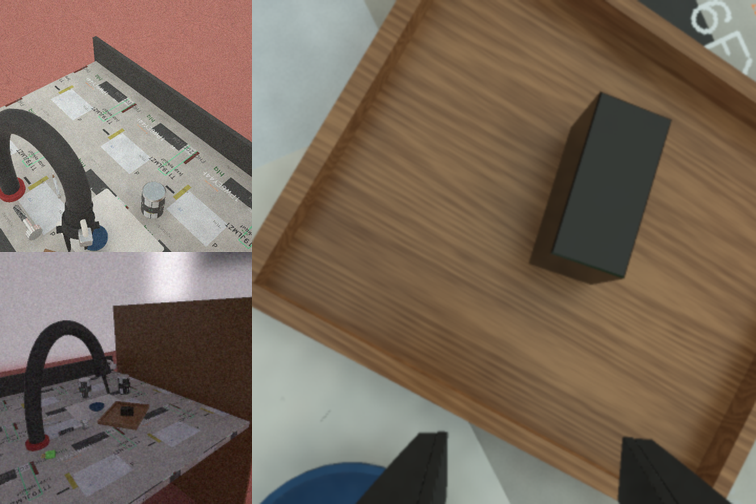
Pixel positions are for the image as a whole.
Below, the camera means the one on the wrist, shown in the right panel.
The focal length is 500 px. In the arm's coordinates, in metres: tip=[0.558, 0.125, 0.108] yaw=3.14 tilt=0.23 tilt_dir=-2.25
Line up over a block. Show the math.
Block: pixel (600, 190)
Going straight down, the gripper lands at: (474, 390)
Gap right in the picture ≈ 0.040 m
Gap up in the picture ≈ 0.079 m
Picture right, in the arm's axes = (cos(yaw), sin(yaw)) = (cos(3.14), sin(3.14)) = (-1.000, 0.002)
Picture up, in the arm's axes = (-sin(yaw), cos(yaw)) = (-0.002, -1.000)
Move = gap right × picture right + gap up × picture up = 0.040 × (-1.000, 0.002) + 0.079 × (-0.002, -1.000) = (-0.040, -0.079) m
Target = tip + move = (0.558, 0.125) + (-0.040, -0.079) = (0.518, 0.046) m
Distance to move = √((-0.040)² + (-0.079)²) = 0.089 m
Lined up to begin with (within 0.02 m)? 0.089 ≥ 0.02, so no
